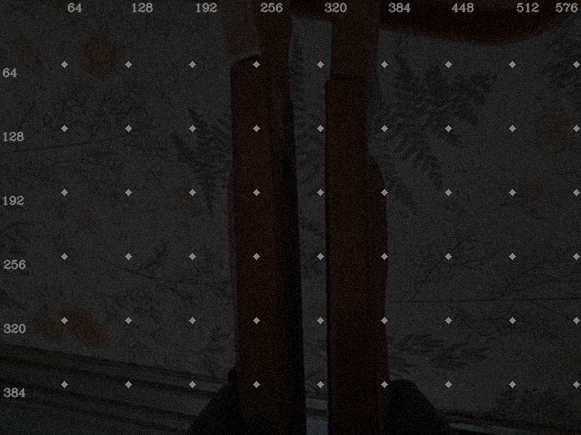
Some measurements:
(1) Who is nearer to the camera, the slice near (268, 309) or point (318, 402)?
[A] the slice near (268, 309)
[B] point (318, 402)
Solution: [A]
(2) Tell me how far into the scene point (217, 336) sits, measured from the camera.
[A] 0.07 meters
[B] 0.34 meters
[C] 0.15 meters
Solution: [B]
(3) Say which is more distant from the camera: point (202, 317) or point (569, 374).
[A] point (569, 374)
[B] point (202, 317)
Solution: [B]
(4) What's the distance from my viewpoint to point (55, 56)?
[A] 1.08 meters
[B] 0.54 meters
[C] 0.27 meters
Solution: [C]
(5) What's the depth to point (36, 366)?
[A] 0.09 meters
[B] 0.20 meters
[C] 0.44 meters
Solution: [C]
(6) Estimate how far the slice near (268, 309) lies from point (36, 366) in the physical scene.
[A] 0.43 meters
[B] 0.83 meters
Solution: [A]
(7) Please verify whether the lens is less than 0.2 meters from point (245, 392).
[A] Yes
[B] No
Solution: [A]
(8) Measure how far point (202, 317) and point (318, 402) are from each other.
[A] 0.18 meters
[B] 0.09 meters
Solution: [B]
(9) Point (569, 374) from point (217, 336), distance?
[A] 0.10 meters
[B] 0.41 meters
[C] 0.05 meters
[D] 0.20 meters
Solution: [D]
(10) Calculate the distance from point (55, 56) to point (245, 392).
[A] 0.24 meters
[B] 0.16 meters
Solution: [A]
